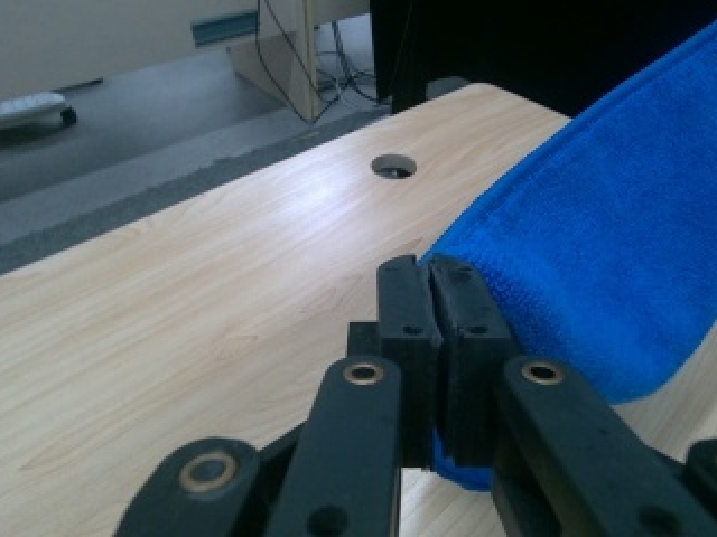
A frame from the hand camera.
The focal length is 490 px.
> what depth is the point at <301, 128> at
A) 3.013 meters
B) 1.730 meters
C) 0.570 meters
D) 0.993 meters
B)
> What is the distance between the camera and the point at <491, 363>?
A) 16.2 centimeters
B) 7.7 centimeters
B)
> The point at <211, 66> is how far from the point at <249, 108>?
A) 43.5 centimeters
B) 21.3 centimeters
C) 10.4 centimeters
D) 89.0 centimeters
A)
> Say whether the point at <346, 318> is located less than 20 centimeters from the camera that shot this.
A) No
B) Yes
A)
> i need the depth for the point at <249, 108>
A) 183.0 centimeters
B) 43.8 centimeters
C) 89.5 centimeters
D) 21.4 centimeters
A)
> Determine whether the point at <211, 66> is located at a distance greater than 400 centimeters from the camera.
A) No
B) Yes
A)
